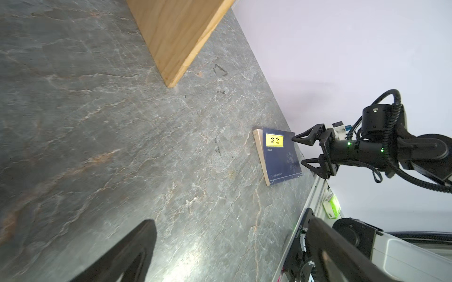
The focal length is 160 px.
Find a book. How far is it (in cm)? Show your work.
Location: (280, 156)
Opposite edges: (272, 129), (285, 180)
Size in pixels = sqrt((285 - 272)**2 + (180 - 129)**2) = 53 px
Actual size ~ 13.5 cm
Distance from the camera = focal length * actual size / size in pixels = 160 * 13.5 / 53 = 40.8 cm
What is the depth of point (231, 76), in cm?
42.9
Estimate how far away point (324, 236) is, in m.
0.079
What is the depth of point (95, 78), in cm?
21.1
